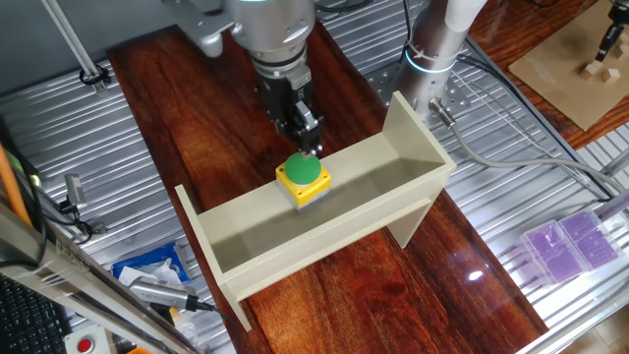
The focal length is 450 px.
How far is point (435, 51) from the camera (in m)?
1.02
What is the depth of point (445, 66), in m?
1.07
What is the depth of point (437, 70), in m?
1.07
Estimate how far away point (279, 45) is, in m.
0.48
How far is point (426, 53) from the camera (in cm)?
103.4
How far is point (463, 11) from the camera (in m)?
0.91
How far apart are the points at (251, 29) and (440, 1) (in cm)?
58.2
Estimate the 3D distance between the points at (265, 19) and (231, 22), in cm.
4.4
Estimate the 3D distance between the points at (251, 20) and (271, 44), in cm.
3.7
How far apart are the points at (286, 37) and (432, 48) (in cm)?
63.1
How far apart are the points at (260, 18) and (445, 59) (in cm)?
70.2
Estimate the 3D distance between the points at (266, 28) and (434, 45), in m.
0.65
